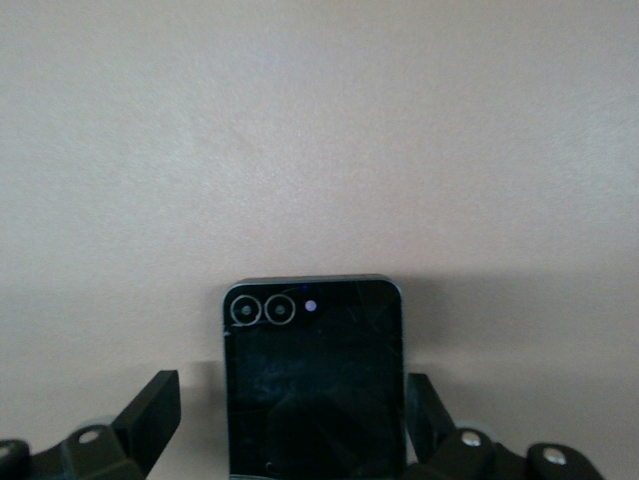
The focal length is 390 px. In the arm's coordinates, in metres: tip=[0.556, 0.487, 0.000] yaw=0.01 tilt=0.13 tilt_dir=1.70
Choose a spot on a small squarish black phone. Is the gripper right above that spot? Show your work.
Small squarish black phone: pixel (314, 345)
Where the gripper would land: (296, 382)
Error right in the picture: about 0.007 m
Error up in the picture: about 0.019 m
Picture right, in the arm's axes = (cos(yaw), sin(yaw)) = (cos(0.01), sin(0.01)) = (1.000, 0.010)
Picture up, in the arm's axes = (-sin(yaw), cos(yaw)) = (-0.010, 1.000)
Move = error right * picture right + error up * picture up = 0.007 * (1.000, 0.010) + 0.019 * (-0.010, 1.000) = (0.007, 0.019) m
Goal = tip + move = (0.556, 0.487) + (0.007, 0.019) = (0.563, 0.506) m
Distance to move = sqrt(0.007^2 + 0.019^2) = 0.02025 m
Lined up (within 0.02 m)? 0.02025 >= 0.02, so no
